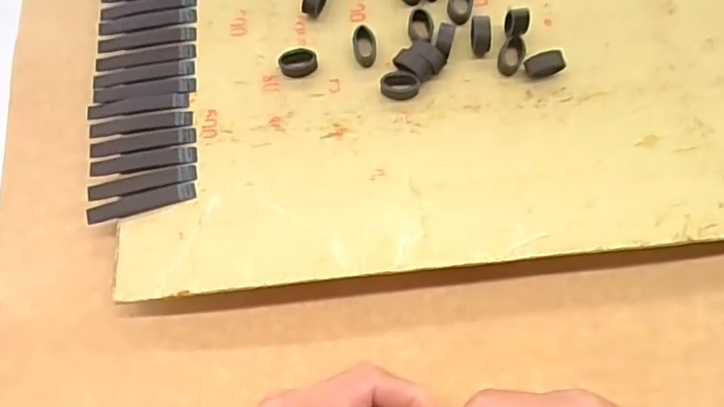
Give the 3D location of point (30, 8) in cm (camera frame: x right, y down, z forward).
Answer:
(-20.9, -12.3, 36.0)

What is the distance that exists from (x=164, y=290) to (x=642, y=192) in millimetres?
254

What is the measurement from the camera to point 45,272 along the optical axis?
0.317m

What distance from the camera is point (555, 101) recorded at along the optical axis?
322 millimetres

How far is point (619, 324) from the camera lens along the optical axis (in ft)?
0.985

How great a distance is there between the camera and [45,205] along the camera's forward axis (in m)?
0.331

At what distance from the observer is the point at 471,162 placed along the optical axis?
30.9cm

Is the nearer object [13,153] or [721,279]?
[721,279]

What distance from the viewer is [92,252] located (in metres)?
0.323

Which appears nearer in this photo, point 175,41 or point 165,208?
point 165,208

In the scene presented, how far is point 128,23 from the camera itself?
13.66 inches

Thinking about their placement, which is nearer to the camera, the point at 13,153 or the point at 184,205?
the point at 184,205

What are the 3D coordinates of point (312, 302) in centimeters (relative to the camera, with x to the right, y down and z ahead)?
(-2.7, 5.4, 31.0)

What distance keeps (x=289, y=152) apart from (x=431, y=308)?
116 mm

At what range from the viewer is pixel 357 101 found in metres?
0.325

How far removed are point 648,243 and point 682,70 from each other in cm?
11.0

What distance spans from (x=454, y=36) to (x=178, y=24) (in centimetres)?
16.5

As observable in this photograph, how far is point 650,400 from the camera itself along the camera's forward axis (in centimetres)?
28.9

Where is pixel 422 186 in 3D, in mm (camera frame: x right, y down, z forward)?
(33, -9, 306)

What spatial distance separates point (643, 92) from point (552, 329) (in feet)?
0.474

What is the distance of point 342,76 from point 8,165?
0.205m
